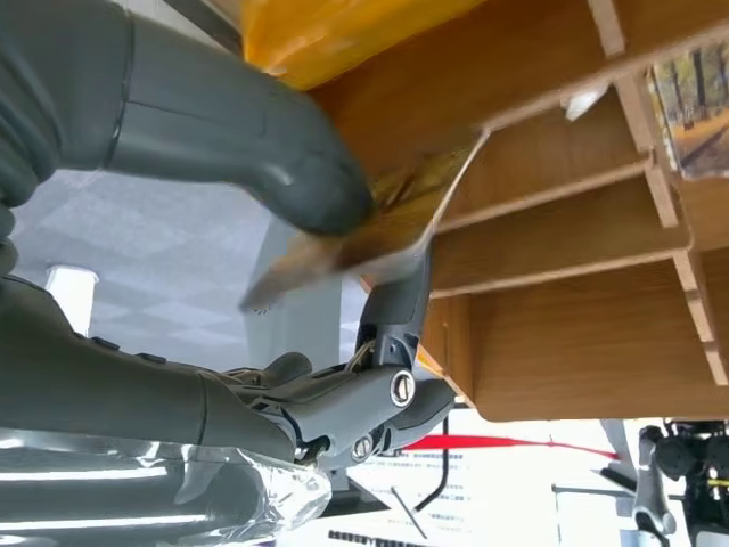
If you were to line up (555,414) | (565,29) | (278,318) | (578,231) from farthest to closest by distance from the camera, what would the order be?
(278,318) > (555,414) > (578,231) > (565,29)

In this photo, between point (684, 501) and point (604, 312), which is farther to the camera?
point (684, 501)

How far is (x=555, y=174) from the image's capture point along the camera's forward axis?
0.13m

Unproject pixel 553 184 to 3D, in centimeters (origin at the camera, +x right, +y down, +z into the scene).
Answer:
(5.0, -2.4, 13.1)

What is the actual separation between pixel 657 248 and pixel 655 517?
202.8cm

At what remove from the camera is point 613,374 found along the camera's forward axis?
0.646 feet

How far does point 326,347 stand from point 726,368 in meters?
1.29

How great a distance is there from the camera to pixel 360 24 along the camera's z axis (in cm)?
12.1

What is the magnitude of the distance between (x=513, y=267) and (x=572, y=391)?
8.0 centimetres

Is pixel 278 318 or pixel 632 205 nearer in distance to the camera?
pixel 632 205

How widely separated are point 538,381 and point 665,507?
6.338 feet

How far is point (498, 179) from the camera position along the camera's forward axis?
0.14 meters

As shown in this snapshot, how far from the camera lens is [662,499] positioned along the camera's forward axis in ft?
5.65

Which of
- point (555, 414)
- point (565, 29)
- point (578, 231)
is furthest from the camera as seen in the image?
point (555, 414)

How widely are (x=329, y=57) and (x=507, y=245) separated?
3.13 inches

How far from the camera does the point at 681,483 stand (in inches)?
64.14

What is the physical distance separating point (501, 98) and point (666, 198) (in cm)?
4.9

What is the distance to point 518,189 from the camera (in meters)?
0.14

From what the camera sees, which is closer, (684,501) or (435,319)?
(435,319)

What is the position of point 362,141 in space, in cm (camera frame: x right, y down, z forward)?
(-0.1, -4.0, 15.1)

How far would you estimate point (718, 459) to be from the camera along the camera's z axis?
1.51 metres

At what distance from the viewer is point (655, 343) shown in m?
0.19

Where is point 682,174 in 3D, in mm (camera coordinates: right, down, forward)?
(106, -33, 167)
